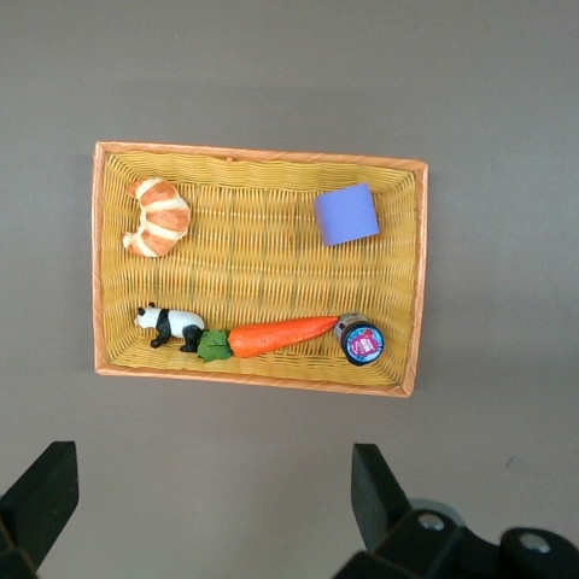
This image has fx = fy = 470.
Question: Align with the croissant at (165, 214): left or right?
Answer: Left

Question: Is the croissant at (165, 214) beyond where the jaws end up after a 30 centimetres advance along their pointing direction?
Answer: Yes

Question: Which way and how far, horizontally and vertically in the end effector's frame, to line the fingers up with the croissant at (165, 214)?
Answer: Left by 8.5 centimetres / up by 12.4 centimetres

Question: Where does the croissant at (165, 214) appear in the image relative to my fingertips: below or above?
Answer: Above

